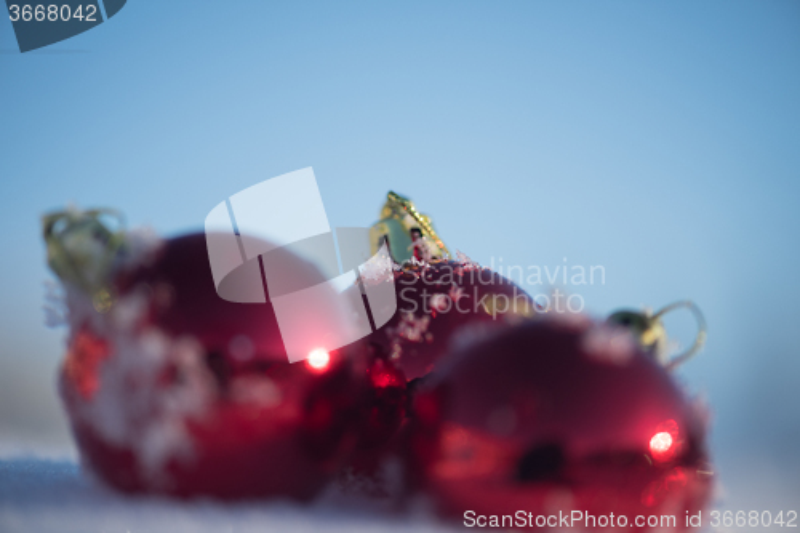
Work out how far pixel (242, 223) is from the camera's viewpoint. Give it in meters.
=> roughly 0.133 meters
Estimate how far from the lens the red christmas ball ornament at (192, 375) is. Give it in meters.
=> roughly 0.114 meters
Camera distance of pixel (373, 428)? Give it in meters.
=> roughly 0.135 meters
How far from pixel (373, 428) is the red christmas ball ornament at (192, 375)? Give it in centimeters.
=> roughly 4.2 centimeters
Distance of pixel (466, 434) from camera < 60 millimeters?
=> nope
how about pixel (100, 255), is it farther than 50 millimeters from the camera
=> yep
